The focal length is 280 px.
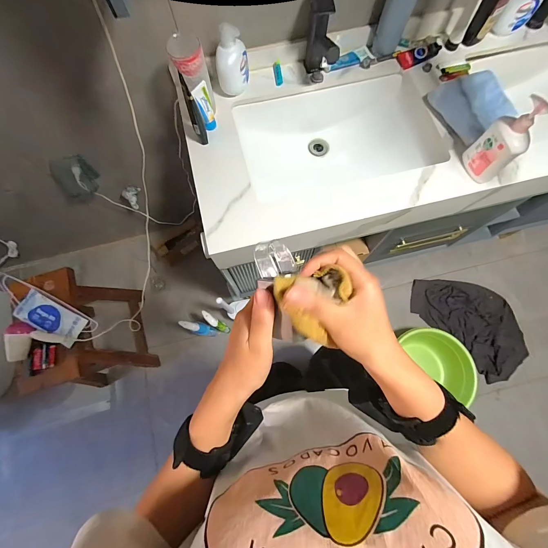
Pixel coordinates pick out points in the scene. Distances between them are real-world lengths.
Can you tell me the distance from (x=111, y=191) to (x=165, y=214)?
27.2 centimetres

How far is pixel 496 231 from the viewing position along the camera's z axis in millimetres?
1369

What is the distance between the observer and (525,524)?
0.767 feet

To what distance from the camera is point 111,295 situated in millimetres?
1421

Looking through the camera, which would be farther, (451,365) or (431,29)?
(451,365)

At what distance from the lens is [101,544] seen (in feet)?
0.787

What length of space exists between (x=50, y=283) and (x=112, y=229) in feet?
1.728

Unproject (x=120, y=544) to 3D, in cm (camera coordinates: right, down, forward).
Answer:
(-13.7, 24.1, 24.5)

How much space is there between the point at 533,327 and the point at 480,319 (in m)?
0.366

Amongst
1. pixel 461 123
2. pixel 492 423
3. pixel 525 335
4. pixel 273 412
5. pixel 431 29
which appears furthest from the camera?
pixel 525 335

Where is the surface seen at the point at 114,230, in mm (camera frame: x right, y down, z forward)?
(-850, -232, 1473)

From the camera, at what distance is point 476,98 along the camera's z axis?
29.47 inches

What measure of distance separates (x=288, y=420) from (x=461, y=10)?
4.050 feet

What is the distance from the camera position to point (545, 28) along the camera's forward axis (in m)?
0.909

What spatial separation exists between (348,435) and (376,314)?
14.9 centimetres

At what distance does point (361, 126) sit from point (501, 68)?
839 mm

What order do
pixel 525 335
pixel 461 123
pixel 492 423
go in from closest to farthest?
pixel 461 123
pixel 492 423
pixel 525 335

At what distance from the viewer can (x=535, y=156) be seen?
4.269ft

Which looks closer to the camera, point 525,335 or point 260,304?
point 260,304

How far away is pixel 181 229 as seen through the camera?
144.9 cm

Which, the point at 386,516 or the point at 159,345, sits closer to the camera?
the point at 386,516

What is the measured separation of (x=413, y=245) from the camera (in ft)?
3.585

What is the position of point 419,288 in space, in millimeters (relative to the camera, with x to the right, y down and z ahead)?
(815, 81, 1546)
